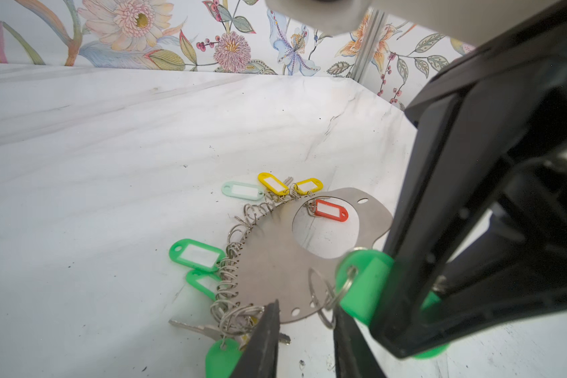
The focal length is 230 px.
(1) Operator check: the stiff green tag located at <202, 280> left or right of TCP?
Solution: Left.
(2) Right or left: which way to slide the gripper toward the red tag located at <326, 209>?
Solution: Right.
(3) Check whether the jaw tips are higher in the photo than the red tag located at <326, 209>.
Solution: No.
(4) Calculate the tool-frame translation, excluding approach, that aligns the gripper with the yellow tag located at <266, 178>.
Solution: 4.7 cm left / 3.1 cm down.
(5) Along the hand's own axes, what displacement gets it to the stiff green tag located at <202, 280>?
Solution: 8.5 cm left / 5.9 cm down / 7.3 cm forward.
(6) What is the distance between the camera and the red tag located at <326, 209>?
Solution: Around 27.9 cm.
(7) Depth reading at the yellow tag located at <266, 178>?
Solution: Around 28.5 cm.
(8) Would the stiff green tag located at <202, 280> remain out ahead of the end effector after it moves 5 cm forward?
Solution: Yes.
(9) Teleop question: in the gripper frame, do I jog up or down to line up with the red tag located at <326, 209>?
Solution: Down.
